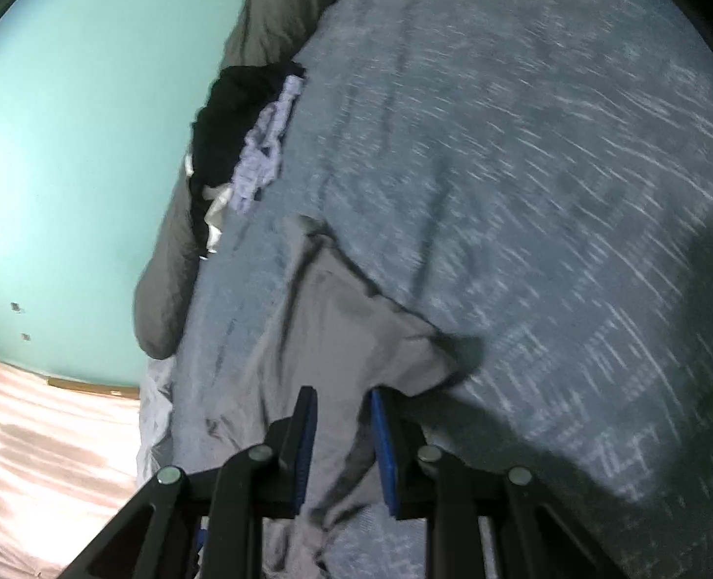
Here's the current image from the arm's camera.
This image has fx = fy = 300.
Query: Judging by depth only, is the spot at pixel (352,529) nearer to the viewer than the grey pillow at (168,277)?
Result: yes
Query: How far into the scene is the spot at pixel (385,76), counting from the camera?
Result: about 22.2 cm
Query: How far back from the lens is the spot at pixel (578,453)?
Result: about 6.3 cm
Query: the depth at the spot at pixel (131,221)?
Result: about 102.4 cm
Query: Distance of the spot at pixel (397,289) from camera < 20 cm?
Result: yes
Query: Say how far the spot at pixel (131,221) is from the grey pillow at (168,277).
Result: about 40.5 cm
